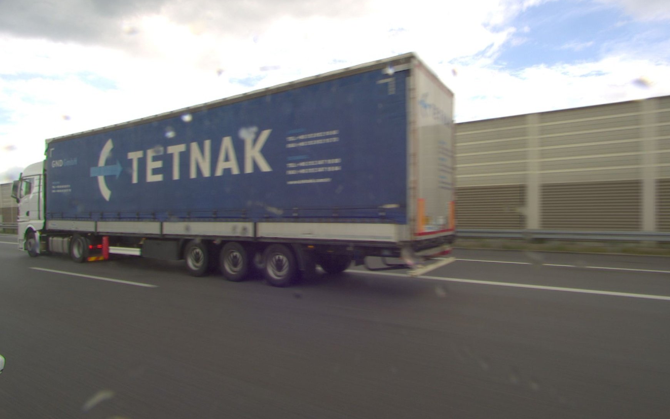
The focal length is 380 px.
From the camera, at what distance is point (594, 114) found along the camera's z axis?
15492 millimetres

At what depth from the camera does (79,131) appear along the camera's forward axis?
1225cm

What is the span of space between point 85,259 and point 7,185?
53.8 metres

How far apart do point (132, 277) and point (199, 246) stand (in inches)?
70.3

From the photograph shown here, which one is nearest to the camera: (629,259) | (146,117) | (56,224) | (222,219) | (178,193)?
(222,219)

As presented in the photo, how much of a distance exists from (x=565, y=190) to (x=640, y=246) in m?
3.31

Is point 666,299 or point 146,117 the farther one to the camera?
point 146,117

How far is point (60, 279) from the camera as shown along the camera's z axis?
8983mm

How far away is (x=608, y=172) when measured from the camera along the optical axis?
50.1 ft

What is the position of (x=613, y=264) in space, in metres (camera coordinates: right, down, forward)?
(8.17, 1.54, 11.03)

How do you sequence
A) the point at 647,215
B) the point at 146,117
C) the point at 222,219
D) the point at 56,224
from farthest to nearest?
1. the point at 647,215
2. the point at 56,224
3. the point at 146,117
4. the point at 222,219

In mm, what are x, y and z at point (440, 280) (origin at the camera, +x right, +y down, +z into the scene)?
(2243, 1465, 8070)

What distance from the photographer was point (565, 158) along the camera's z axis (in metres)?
16.1

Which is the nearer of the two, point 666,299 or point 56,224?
point 666,299

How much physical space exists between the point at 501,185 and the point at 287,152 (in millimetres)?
13129

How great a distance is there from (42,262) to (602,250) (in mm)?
19774

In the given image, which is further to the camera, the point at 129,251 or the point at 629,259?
the point at 629,259

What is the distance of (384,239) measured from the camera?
643cm

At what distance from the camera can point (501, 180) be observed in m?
17.5

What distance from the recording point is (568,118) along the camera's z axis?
1597 cm

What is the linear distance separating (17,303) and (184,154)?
4.38 meters

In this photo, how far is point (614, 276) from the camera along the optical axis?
29.5 ft

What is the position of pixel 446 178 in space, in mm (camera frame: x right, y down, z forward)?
(1750, -463, 5903)
